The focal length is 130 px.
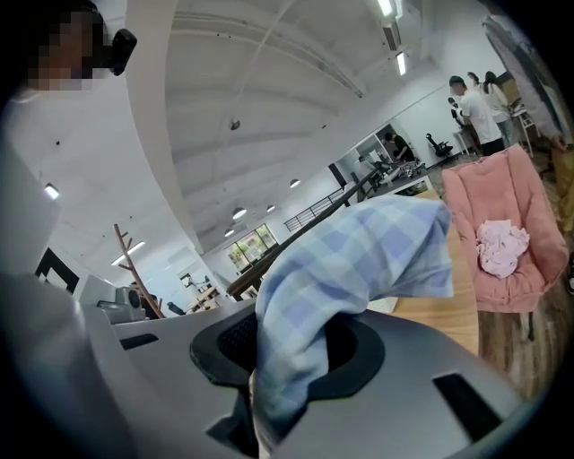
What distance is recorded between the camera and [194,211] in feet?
13.238

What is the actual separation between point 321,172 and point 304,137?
195.2 centimetres

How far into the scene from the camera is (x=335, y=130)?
14.989 feet

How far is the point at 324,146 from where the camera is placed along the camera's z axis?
17.154ft

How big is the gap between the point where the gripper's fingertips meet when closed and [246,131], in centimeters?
380.5

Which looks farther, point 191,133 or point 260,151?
point 260,151

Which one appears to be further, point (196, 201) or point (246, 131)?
point (196, 201)

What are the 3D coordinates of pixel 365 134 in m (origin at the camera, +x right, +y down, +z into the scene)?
(2.887, -3.594, 4.033)

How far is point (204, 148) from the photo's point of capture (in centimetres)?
244.7

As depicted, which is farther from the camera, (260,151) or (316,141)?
(316,141)

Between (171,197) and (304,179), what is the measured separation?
6.335 metres

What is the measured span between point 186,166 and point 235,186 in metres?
2.167

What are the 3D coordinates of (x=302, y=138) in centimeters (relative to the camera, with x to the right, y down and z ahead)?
(55.5, -349.7, 458.0)

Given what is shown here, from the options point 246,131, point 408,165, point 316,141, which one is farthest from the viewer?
point 316,141

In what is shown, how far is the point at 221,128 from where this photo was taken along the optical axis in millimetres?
2291

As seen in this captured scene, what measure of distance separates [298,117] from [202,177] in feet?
10.725

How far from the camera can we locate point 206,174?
10.453 feet

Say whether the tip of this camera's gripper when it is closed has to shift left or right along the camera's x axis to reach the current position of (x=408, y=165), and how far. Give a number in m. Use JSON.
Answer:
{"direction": "right", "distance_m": 1.675}

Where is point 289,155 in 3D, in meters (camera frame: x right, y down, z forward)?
(0.046, -3.043, 5.115)

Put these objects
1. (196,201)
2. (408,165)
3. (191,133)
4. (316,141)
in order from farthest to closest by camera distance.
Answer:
1. (316,141)
2. (196,201)
3. (191,133)
4. (408,165)

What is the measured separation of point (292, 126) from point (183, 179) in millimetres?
3510

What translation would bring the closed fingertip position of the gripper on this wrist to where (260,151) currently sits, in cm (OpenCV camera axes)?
(-85.9, -251.4, 376.8)

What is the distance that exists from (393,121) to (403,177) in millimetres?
4294

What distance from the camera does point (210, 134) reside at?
7.341 feet

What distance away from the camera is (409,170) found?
1.332 metres

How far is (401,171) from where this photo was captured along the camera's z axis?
1.477m
